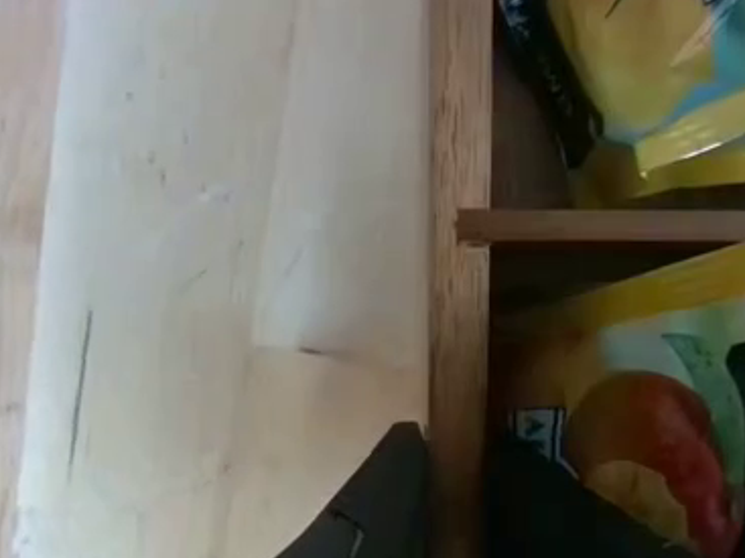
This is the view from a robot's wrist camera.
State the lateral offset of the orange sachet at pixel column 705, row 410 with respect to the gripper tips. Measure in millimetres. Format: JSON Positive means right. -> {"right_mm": 23}
